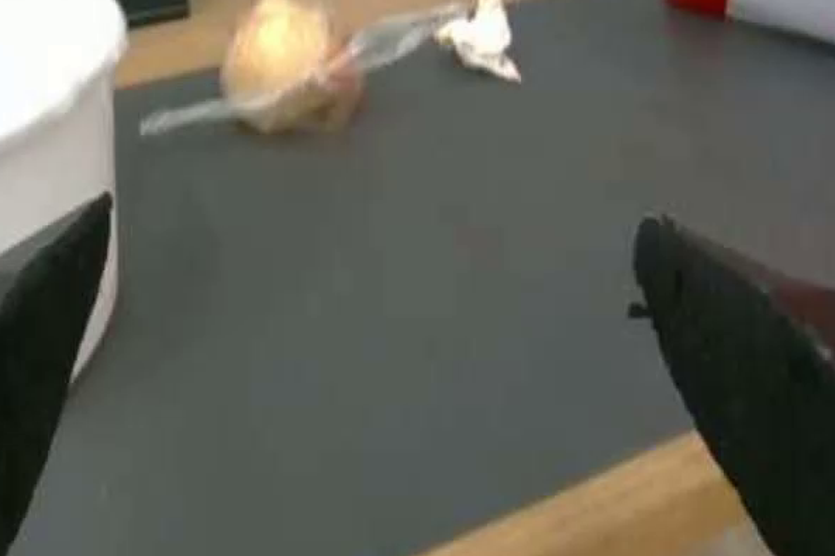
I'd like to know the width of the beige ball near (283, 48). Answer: I'd put it at 83 mm.
